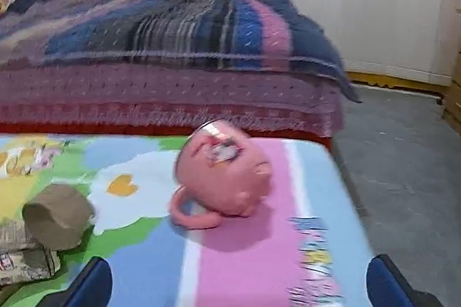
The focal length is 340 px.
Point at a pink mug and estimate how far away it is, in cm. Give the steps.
Position in the image: (222, 169)
Endpoints: (215, 226), (230, 124)
Size in the image = sqrt((230 - 215)**2 + (226 - 124)**2) = 103 px
True size ~ 9.5 cm
Distance = focal length * true size / size in the image = 340 * 9.5 / 103 = 31.4 cm
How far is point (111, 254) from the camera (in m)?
0.273
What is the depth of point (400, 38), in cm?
220.2
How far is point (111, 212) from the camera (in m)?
0.319
